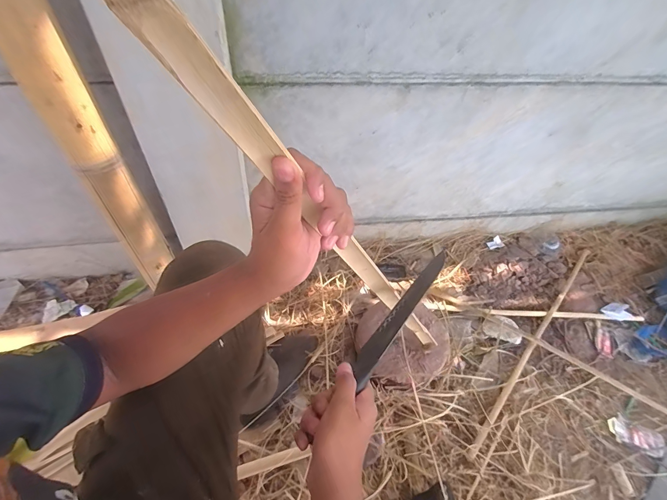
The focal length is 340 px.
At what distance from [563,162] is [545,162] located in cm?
5.4

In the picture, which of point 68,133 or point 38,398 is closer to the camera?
point 38,398

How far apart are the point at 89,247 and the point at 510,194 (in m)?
1.162

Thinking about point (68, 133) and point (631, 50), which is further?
point (631, 50)

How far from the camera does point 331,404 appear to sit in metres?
0.362

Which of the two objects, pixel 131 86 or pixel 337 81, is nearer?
pixel 131 86

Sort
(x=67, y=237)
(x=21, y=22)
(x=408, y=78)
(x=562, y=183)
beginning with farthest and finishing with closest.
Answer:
(x=562, y=183) → (x=67, y=237) → (x=408, y=78) → (x=21, y=22)

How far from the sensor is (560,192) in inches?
39.84

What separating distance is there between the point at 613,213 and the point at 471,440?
2.919ft

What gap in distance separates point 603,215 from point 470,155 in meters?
0.610

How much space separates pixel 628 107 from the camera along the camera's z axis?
0.808 m

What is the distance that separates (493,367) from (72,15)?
1083mm

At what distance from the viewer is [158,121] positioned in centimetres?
64.8

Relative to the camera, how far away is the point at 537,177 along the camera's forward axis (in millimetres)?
950

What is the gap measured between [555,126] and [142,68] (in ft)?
2.878

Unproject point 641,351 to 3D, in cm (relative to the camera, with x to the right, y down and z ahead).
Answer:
(82.8, 27.2, 92.2)

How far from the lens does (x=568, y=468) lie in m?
0.734

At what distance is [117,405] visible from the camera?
0.389 m

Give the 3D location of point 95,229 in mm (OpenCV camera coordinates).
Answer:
(-587, -50, 838)

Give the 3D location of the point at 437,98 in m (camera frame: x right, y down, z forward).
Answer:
(0.220, -0.320, 0.729)

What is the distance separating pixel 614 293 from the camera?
103.4cm

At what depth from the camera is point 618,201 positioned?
3.574 ft

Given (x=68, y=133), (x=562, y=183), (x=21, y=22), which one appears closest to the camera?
(x=21, y=22)
